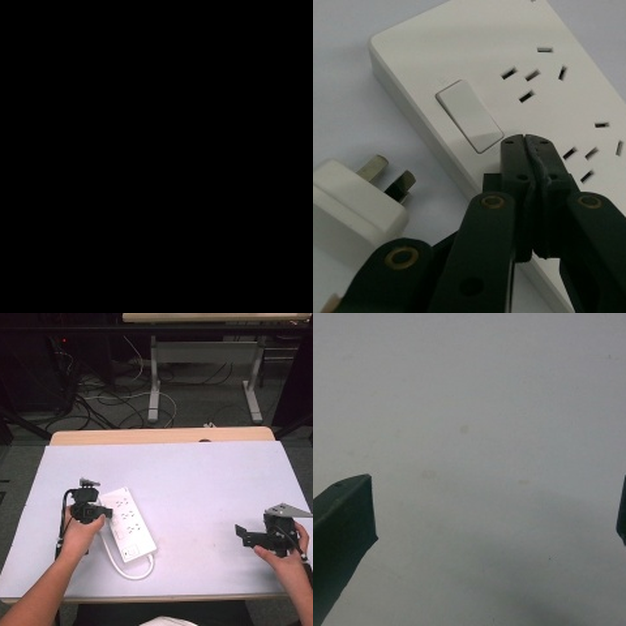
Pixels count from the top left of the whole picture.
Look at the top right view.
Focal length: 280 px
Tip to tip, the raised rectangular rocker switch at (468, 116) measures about 2.9 centimeters.
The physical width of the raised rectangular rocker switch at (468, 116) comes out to 1.4 centimeters.
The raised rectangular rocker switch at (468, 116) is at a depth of 11.3 centimeters.
